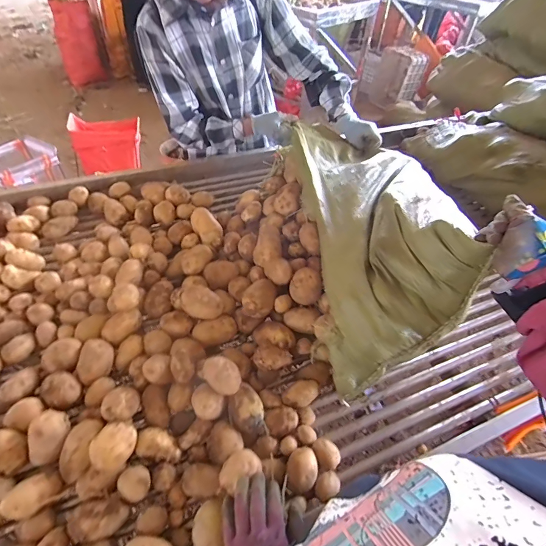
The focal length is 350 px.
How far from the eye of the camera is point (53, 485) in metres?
0.544

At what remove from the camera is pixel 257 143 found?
123.3 cm

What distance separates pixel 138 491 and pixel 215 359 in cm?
22.5

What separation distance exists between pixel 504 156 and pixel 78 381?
1339 millimetres

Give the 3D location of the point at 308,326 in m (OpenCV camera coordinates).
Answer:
(0.074, 0.110, 0.728)

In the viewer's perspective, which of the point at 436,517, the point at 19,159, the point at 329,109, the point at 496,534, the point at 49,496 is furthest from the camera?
the point at 19,159

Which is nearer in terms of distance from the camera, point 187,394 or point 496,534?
point 496,534

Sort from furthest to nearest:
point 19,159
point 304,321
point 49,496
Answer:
point 19,159
point 304,321
point 49,496

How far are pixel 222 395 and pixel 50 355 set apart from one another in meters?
0.342

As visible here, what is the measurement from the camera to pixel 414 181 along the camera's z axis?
78.6cm

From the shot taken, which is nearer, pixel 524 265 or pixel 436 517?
pixel 436 517

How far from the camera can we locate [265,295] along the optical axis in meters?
0.747

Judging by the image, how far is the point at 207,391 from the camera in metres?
0.639

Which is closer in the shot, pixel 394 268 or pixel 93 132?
pixel 394 268

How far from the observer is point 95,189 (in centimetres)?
101.1

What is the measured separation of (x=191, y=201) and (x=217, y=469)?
72.7cm

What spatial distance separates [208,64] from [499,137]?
999 mm

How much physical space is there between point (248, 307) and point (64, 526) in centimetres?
44.2

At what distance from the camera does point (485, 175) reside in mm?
1169

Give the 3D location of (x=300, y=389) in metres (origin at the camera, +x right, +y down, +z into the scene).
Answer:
(0.052, 0.221, 0.671)

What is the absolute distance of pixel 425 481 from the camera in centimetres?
30.8

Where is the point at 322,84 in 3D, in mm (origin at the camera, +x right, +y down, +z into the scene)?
(150, -578, 1079)

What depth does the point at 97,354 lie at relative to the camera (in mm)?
666
